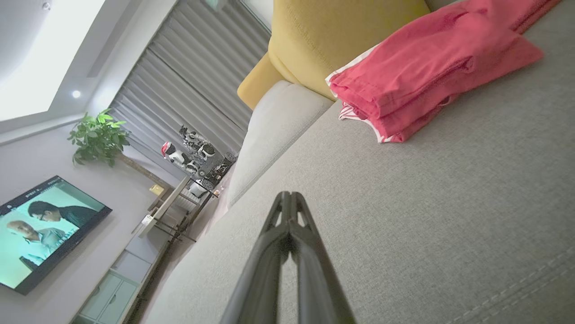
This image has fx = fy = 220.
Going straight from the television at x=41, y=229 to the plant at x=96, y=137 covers 140.9 centimeters.
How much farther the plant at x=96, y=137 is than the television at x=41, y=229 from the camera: 90.4 centimeters.
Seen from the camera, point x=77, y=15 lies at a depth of 211.5 centimeters.
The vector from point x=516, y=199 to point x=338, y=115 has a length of 31.3 centimeters.
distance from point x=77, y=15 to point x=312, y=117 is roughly 301.5 centimeters
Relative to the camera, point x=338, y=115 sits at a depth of 42.2 centimeters.
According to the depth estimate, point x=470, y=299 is 14.3 centimeters from the camera.
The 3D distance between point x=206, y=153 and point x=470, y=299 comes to 378.8 centimeters.
